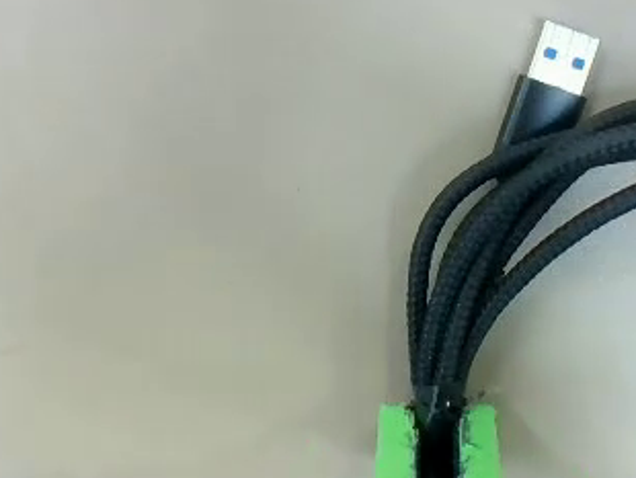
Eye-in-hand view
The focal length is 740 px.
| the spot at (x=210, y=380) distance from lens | 17 cm |
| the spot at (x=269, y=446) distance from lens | 18 cm |
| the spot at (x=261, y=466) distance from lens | 18 cm |
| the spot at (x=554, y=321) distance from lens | 16 cm |
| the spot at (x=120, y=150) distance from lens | 16 cm |
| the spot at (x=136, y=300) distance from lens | 17 cm |
